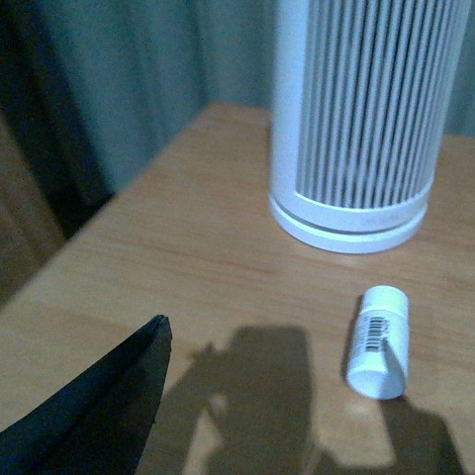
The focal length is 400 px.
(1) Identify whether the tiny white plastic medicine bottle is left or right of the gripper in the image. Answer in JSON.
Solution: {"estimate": "right"}
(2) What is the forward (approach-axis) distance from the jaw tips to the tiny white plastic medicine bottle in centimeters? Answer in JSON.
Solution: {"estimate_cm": 5.6}
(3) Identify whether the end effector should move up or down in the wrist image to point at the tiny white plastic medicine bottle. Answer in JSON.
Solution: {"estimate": "down"}
